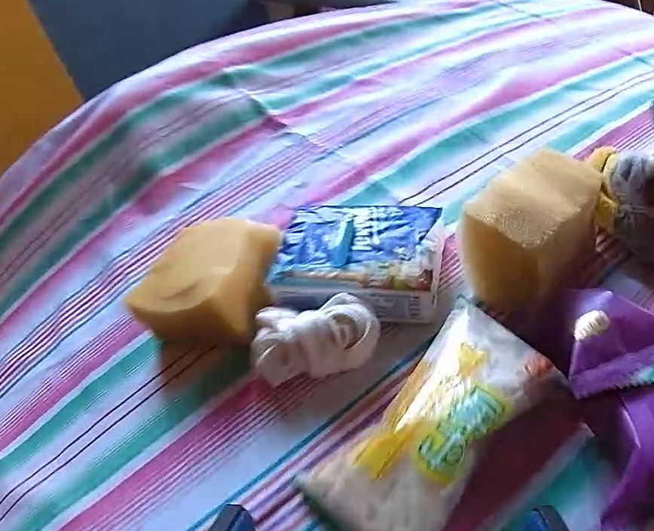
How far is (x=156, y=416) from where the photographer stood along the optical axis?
20.0cm

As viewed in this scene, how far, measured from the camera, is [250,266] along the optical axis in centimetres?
20.9

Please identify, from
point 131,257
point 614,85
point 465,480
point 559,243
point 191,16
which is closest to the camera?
point 465,480

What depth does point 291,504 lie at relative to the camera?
0.159m

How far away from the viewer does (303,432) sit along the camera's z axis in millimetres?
179

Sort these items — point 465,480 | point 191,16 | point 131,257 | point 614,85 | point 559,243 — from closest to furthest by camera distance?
point 465,480 → point 559,243 → point 131,257 → point 614,85 → point 191,16

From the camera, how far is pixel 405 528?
4.96 inches

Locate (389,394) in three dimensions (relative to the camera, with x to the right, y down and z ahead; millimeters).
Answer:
(25, 52, 182)

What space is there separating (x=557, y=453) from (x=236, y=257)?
0.519ft

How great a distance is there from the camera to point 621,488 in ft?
0.357

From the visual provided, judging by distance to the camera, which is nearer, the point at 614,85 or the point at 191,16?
the point at 614,85

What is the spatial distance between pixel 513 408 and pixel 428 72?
1.005 feet

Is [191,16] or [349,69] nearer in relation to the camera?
[349,69]

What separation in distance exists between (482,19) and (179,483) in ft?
1.642

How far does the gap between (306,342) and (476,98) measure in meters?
0.245

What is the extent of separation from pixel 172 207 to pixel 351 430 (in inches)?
7.95

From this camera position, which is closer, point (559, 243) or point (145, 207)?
point (559, 243)

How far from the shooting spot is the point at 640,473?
0.351 feet

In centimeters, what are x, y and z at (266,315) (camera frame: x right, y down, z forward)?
(-2.6, 2.1, 19.6)

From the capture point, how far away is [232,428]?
0.187 metres

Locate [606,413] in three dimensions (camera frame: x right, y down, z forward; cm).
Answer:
(9.6, 4.7, 13.2)

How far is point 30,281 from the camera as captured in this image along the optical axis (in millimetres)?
296

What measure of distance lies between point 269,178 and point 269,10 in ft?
2.264
